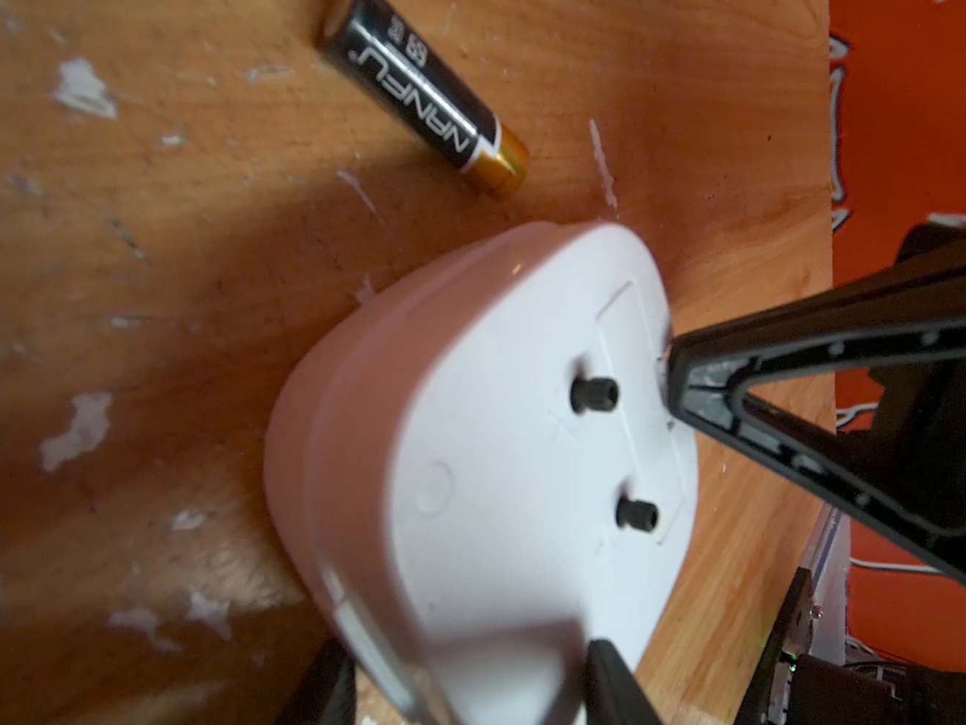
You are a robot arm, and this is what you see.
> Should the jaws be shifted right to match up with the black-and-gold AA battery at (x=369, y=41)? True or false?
false
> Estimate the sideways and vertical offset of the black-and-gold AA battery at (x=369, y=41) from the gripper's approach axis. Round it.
It's 2 centimetres to the left and 10 centimetres up in the gripper's frame.
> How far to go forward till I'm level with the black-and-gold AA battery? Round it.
Still 4 centimetres.
